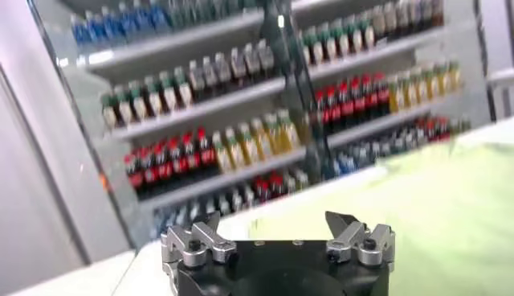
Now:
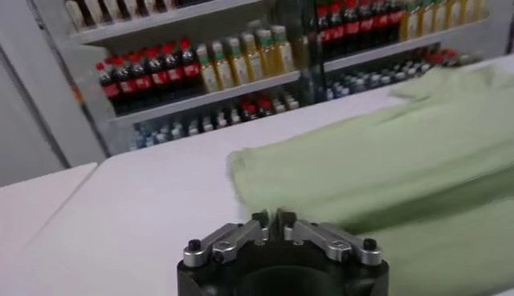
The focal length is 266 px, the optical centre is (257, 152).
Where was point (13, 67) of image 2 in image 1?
[48, 164]
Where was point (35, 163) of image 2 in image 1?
[54, 254]
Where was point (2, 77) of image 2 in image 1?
[37, 173]
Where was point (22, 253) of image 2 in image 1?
out of view
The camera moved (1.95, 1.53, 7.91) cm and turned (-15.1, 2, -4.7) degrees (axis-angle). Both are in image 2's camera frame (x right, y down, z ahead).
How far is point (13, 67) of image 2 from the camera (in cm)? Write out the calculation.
Same point in image 1: (48, 164)
Lens distortion: small
Without the rotation = (48, 164) rotated by (15.1, -2, 4.7) degrees = (28, 73)
Parallax in x = 28 - 13 = 15 px
Pixels from centre = 28 - 257 = -229 px
Depth = (focal length * move right - pixels from centre * move ahead) / parallax = (266 * 1.95 - (-229) * 7.91) / 15 = (518.7 - (-1811.39)) / 15 = 2330.09 / 15 = 155.3 cm
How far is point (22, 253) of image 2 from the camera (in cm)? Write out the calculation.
Same point in image 1: out of view, so can't triangulate
Depth by eye: about 31.9 cm
